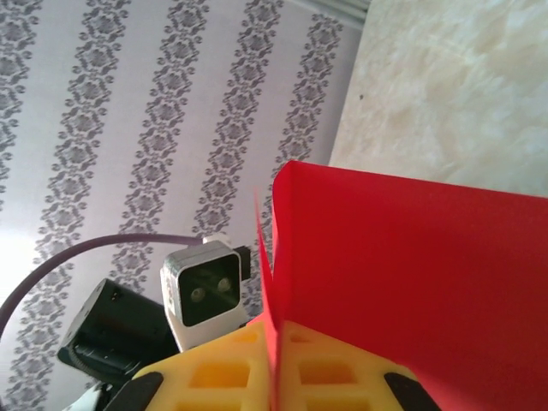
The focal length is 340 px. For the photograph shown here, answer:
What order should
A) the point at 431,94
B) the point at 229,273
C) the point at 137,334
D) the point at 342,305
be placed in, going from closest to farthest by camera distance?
1. the point at 342,305
2. the point at 229,273
3. the point at 137,334
4. the point at 431,94

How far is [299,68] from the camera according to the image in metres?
0.69

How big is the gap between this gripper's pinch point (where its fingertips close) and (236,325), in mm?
133

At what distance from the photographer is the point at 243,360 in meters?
0.07

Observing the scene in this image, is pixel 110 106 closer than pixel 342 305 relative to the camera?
No

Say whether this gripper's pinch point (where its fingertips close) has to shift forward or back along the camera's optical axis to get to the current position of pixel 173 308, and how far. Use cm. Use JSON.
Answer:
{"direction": "forward", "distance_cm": 9.9}

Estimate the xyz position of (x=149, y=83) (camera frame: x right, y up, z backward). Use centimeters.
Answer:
(-23.4, 23.6, -62.8)

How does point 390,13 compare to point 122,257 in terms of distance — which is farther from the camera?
point 122,257

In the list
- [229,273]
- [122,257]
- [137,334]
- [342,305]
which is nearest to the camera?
[342,305]

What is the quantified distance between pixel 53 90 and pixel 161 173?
0.23 m

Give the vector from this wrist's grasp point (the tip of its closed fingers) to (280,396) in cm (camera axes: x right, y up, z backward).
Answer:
(0.0, 0.2, 3.4)

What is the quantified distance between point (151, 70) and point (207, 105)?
0.12 meters

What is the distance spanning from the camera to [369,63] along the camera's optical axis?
609 millimetres

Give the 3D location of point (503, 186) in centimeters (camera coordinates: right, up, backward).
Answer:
(19.9, 2.0, -28.8)

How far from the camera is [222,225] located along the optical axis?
0.69m

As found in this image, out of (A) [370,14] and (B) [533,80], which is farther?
(A) [370,14]

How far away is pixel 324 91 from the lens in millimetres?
702

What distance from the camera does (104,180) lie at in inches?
24.84

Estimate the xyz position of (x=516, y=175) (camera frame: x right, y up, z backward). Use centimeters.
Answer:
(20.3, 2.9, -27.9)

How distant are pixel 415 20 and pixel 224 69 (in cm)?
34.8

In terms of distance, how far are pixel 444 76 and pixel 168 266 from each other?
1.262 feet

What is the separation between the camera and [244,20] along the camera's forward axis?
0.66 m

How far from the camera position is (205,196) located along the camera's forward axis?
68.0 cm

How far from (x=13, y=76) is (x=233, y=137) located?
0.39 meters

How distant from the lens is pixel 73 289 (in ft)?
2.12

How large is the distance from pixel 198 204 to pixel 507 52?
1.769 feet

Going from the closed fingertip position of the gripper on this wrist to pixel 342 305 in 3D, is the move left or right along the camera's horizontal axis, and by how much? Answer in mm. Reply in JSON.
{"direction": "right", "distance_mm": 33}
